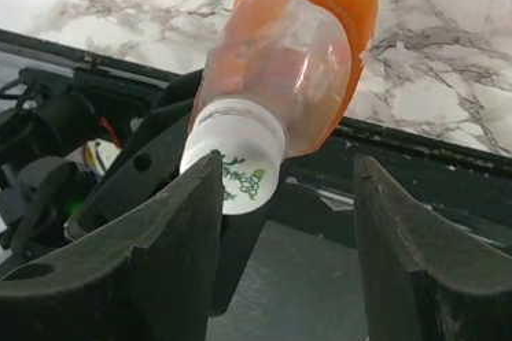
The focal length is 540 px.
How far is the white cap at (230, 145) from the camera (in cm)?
17.2
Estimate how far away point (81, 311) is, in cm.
5.9
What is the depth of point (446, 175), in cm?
42.9
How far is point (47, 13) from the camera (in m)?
0.569
